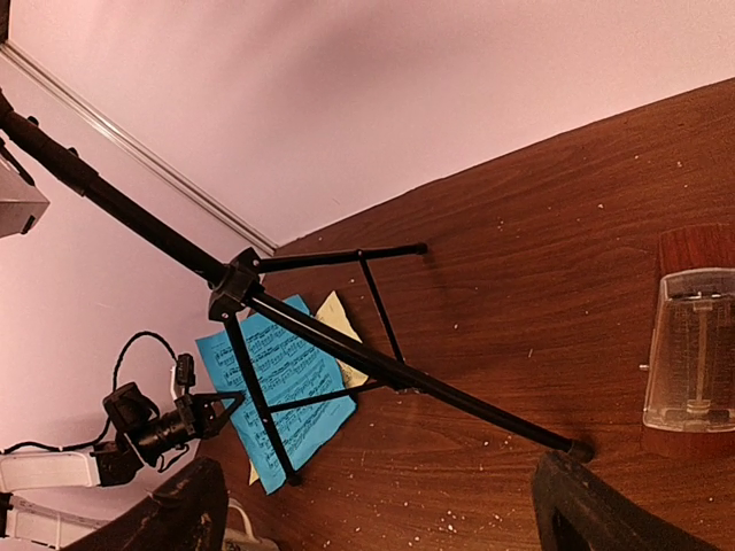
Q1. Now find how far point [231, 335] is from point [485, 249]. Give it in centimeters. Answer in a sentence.
A1. Between point [485, 249] and point [231, 335], the distance is 33.2cm.

Q2. How far is point [507, 71] from me, looking through this camera? Give it in centimeters. Answer in a sentence.
A2. Point [507, 71] sits 45.7cm from the camera.

Q3. distance camera point [231, 335]
Give it in centimeters. Answer in a sentence.
A3. From where the picture was taken, point [231, 335] is about 30.1cm away.

Q4. how far away is point [60, 176] from the camera in this shot
Give it in centimeters. Answer in a sentence.
A4. In this image, the depth of point [60, 176] is roughly 20.9cm.

Q5. How far does point [258, 355] lie from the point of view of this shot? Give it in centimeters. Answer in a sentence.
A5. Point [258, 355] appears at a camera distance of 64.2cm.

Q6. Along the viewing direction, how far away is point [388, 423]? Give it in centimeters. Answer in a sentence.
A6. Point [388, 423] lies at roughly 44.3cm from the camera.

